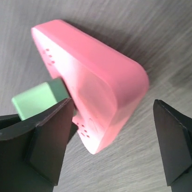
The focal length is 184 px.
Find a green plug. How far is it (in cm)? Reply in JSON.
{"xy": [35, 100], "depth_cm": 16.2}
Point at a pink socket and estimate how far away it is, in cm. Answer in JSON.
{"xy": [91, 70], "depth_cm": 12.9}
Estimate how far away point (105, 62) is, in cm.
13.4
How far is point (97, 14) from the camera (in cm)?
17.3
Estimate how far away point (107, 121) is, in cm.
14.1
